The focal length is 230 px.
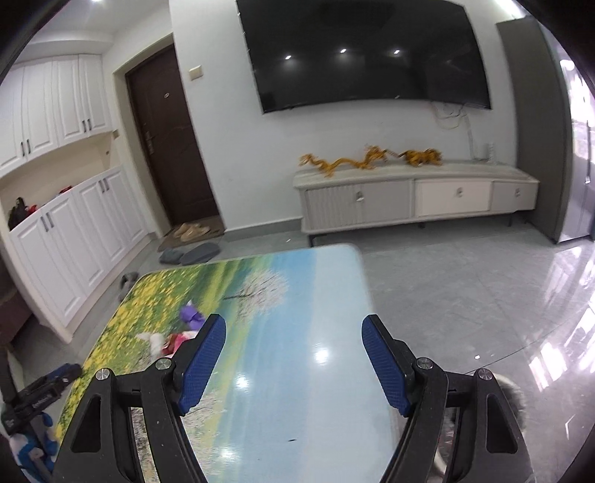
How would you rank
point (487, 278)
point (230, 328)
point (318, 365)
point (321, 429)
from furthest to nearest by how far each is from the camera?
point (487, 278)
point (230, 328)
point (318, 365)
point (321, 429)

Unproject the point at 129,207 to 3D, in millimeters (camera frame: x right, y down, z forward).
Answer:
(-1677, -527, 1866)

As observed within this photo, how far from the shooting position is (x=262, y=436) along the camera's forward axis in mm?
197

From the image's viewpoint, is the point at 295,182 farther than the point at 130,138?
No

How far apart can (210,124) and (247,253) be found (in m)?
0.907

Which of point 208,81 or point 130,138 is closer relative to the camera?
point 208,81

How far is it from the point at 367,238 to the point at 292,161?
667 millimetres

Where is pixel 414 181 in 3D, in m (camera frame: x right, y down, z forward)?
(0.646, -0.418, 1.060)

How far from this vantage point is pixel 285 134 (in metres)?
1.241

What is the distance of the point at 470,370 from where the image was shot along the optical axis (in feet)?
1.767

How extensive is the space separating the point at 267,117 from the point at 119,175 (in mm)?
1673

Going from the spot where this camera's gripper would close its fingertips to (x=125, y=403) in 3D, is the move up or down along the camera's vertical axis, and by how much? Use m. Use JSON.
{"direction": "down", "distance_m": 0.019}

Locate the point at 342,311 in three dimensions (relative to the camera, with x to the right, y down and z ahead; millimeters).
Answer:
(72, 79, 331)

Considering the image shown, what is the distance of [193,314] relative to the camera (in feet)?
1.141

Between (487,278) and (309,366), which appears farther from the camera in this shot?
(487,278)

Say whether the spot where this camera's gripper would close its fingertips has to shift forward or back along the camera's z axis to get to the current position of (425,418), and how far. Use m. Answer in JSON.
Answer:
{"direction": "back", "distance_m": 0.082}

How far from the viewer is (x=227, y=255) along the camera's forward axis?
5.056ft

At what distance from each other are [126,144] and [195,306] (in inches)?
89.71

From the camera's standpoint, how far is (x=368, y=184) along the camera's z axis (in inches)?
43.03

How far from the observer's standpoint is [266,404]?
0.232 metres

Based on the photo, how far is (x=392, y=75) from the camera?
2.967 ft

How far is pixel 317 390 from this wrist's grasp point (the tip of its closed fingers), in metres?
0.163

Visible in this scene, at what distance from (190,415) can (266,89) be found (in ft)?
4.595

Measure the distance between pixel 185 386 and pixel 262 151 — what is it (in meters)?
1.447

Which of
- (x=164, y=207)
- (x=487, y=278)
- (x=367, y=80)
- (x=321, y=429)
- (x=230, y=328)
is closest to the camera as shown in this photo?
(x=321, y=429)

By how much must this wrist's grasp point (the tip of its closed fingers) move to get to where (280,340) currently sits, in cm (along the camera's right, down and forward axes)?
(-2.0, 7.9, 18.3)

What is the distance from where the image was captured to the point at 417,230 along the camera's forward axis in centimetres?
131.8
